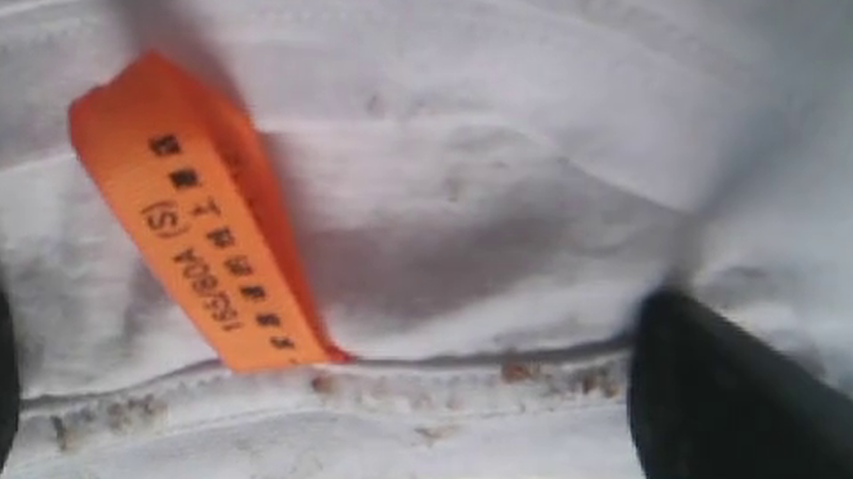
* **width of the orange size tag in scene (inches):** 0.7
